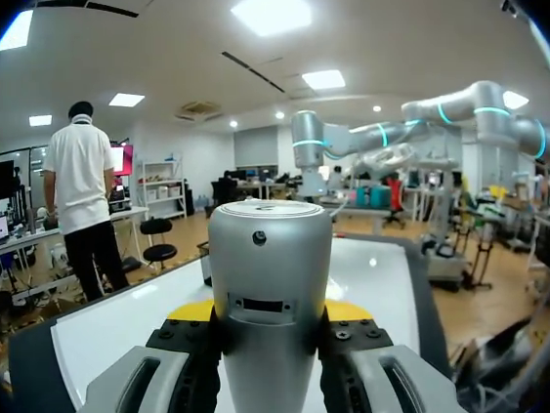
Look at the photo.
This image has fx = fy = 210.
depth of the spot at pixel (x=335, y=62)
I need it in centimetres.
234.6 cm

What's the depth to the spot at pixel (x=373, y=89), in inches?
120.0 in

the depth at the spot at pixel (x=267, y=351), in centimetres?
6.9 cm

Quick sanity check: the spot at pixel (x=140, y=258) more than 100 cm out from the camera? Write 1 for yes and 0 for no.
1

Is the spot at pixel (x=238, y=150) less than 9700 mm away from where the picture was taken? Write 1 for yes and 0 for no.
1

